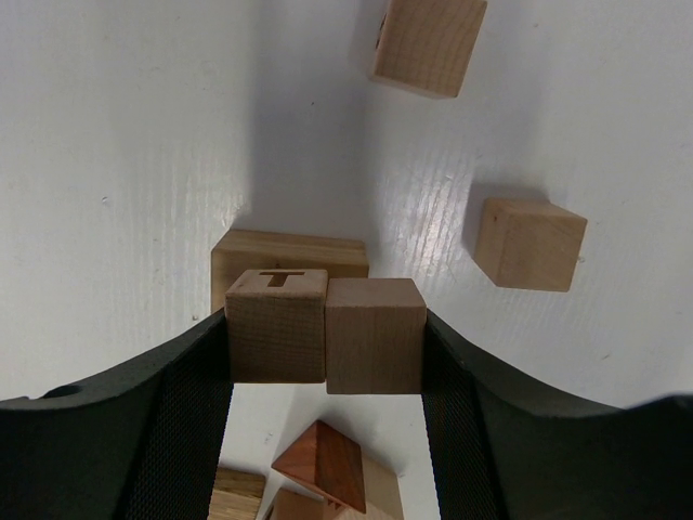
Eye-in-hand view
Query: Between the spot at pixel (416,346) and the spot at pixel (692,255), what's closest to the camera?
[a] the spot at pixel (692,255) [b] the spot at pixel (416,346)
Result: b
Query: Between the spot at pixel (494,66) and the spot at pixel (159,286), what's closest to the camera?
[a] the spot at pixel (159,286) [b] the spot at pixel (494,66)
Result: b
Query: Depth estimate for the spot at pixel (292,138), please.
[a] 102 mm [b] 169 mm
Result: b
Query: Give the depth of the spot at pixel (437,218) relative to the camera.
[a] 22 mm [b] 182 mm [c] 44 mm [d] 89 mm
Result: b
Query: Roughly how far is the spot at pixel (85,76) from the spot at pixel (437,218) in the actual scene?
[a] 70 mm [b] 149 mm
Result: b
Query: How far away from the viewer does the spot at pixel (85,76) sit?
[a] 338 mm [b] 35 mm [c] 74 mm [d] 159 mm
Result: d
